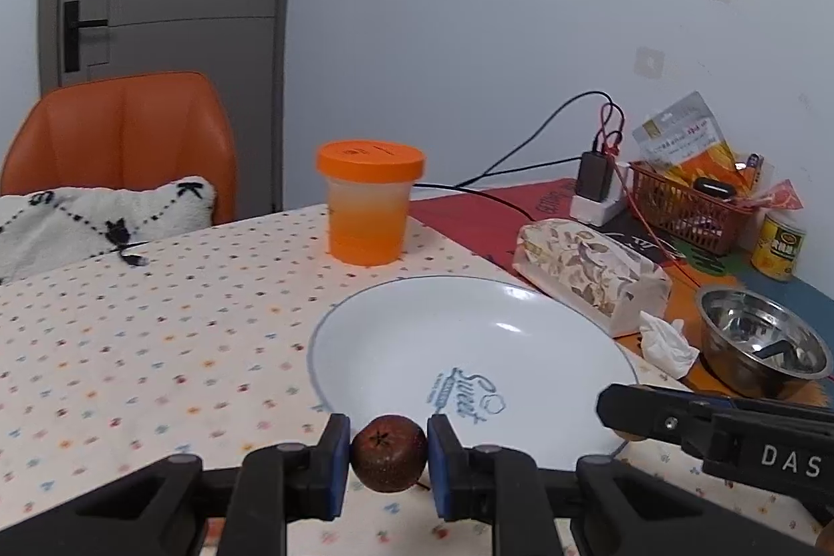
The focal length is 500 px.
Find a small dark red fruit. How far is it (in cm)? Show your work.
Pixel: (390, 448)
Endpoints: (388, 415), (388, 492)
Apparent size = 492 - 415 = 77 px
Physical size: about 2.2 cm
Depth = focal length * physical size / apparent size = 500 * 2.2 / 77 = 14.3 cm
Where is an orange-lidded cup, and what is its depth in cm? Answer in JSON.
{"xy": [371, 176], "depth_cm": 42.4}
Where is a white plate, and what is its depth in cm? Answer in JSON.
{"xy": [516, 367], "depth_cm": 34.1}
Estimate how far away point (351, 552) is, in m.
0.22
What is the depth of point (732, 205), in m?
0.57
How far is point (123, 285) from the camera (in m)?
0.41
